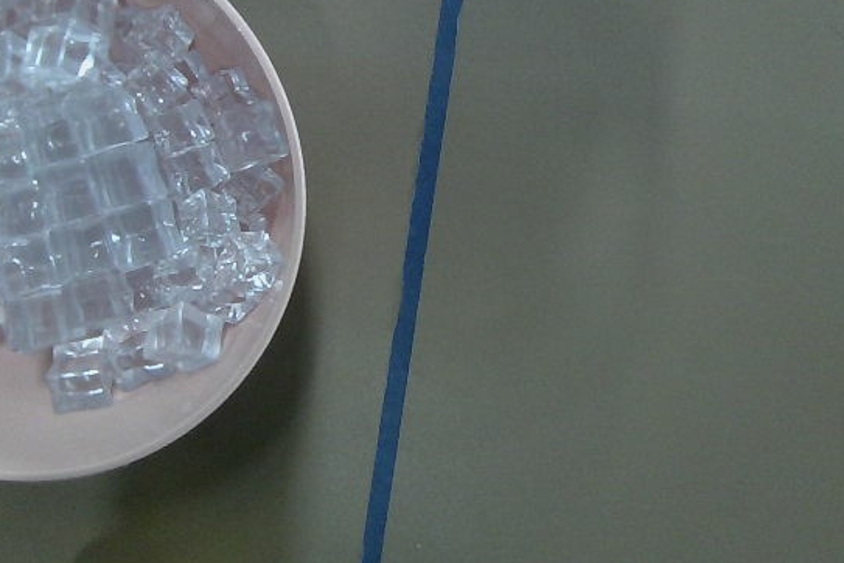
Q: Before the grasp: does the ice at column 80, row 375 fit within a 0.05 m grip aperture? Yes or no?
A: Yes
